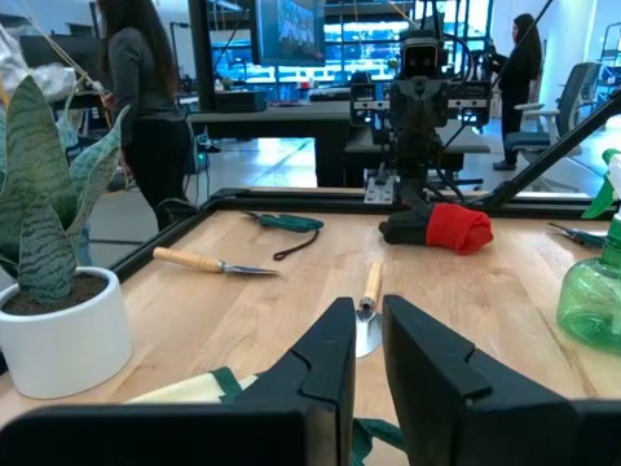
| the trowel at pixel (369, 298) left-right offset from the jaws (cm; use signs: + is right) | 3.6 |
| tool-frame planar end effector move to the bag at pixel (199, 387) (cm; positive means right and down) | -8.2, 10.7 |
| the bottle at pixel (613, 280) axial distance ahead of gripper (cm) | 23.7 |
| the bag at pixel (199, 387) axial distance ahead of gripper (cm) | 9.8 |
| gripper advance to level with the trowel at pixel (369, 298) (cm) | 30.5 |
